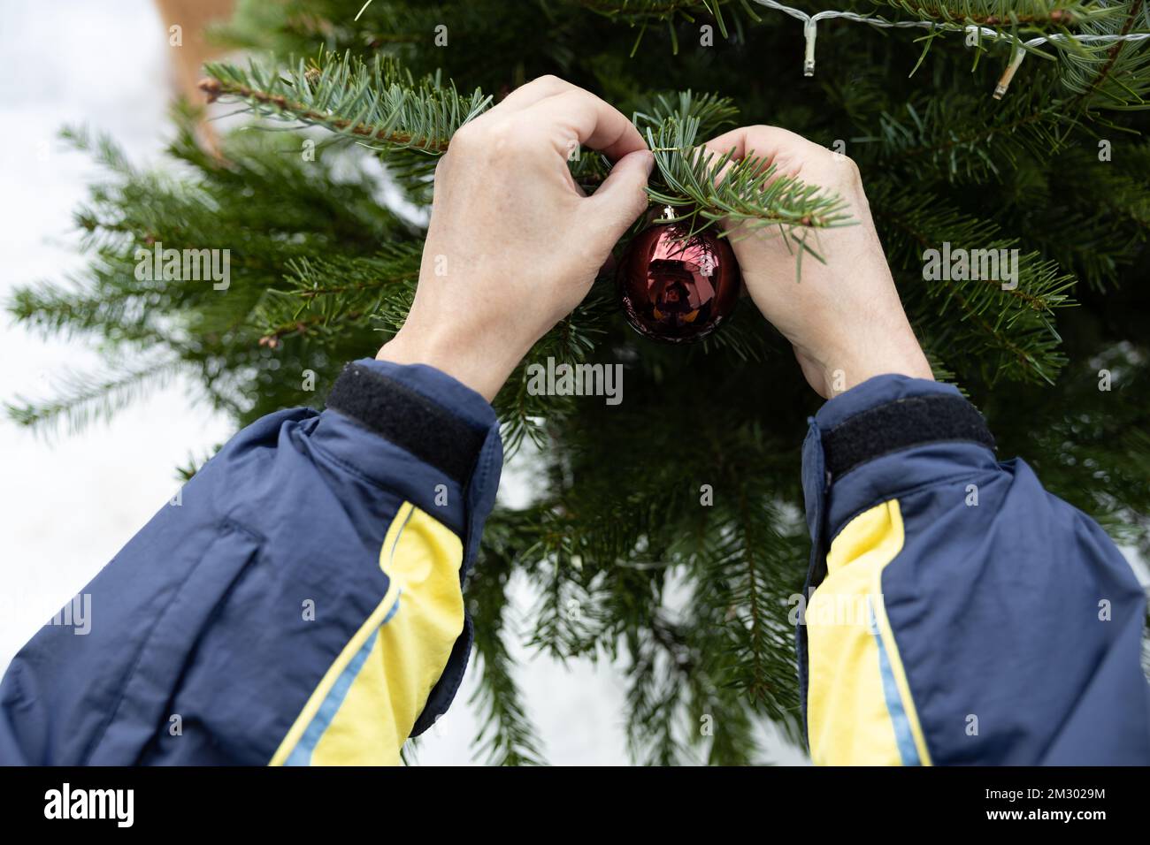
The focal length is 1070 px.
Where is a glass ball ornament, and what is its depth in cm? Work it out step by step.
Position in the image: (678, 283)
Opposite edges: (619, 284), (740, 281)
Size in the image = sqrt((740 - 619)^2 + (284 - 281)^2) = 121 px
Physical size ≈ 6.6 cm
Depth = focal length * physical size / size in the image = 1070 * 6.6 / 121 = 58.4 cm
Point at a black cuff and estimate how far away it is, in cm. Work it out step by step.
Position in the image: (900, 429)
Opposite edges: (823, 447), (978, 413)
Size in the image = sqrt((978 - 823)^2 + (447 - 413)^2) = 159 px
Physical size ≈ 8.2 cm
Depth = focal length * physical size / size in the image = 1070 * 8.2 / 159 = 55.2 cm
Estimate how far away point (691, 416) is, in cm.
75.3
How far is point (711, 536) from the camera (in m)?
0.687
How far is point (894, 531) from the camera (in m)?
0.534
